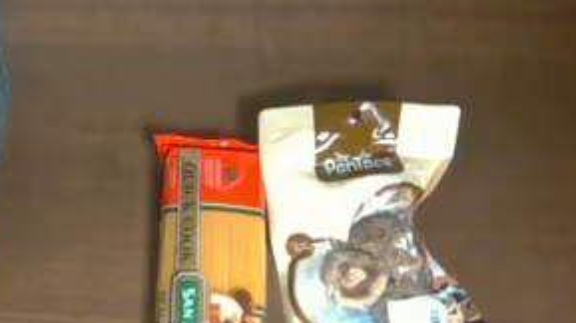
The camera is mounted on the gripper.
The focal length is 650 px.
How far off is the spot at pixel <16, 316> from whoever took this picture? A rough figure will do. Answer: I'd estimate 0.46 m.
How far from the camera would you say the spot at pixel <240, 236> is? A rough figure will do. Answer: Its depth is about 0.49 m.
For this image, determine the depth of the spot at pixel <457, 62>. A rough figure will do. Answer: Roughly 0.64 m.
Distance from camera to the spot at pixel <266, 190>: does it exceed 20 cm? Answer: yes
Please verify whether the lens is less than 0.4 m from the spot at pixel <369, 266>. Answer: no
